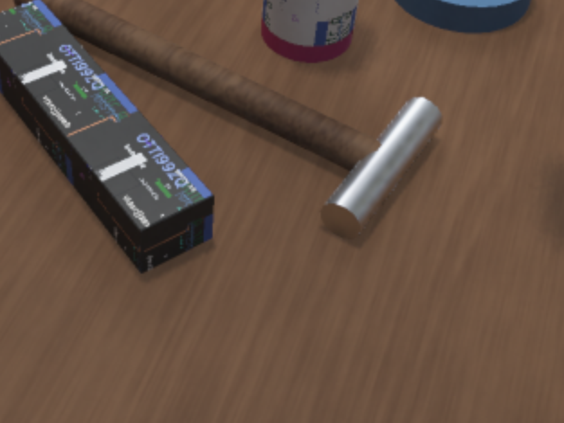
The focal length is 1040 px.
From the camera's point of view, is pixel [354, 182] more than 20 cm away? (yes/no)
yes
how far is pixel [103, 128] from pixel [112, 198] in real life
5.3 cm
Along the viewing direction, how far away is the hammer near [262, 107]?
65.3 cm
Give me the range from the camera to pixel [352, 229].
60.7 cm
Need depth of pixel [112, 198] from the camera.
57.4 cm
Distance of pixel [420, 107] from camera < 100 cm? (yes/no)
yes
